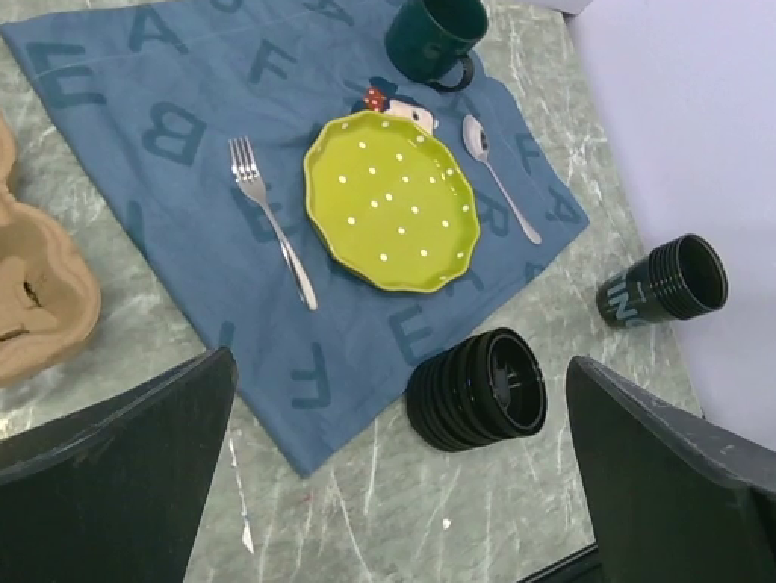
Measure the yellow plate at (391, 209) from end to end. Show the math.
Actual span ≈ 19.4 cm
Edge pixels: (341, 118), (439, 287)
Span in the image = √((439 - 341)² + (287 - 118)²) = 195 px
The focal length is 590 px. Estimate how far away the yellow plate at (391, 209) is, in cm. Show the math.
Distance = focal length × actual span / span in the image = 590 × 19.4 / 195 = 58.7 cm
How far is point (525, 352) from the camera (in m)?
0.511
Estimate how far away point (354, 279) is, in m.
0.557
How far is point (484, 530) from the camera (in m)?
0.553
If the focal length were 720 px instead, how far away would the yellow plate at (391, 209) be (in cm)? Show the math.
Distance = focal length × actual span / span in the image = 720 × 19.4 / 195 = 71.6 cm
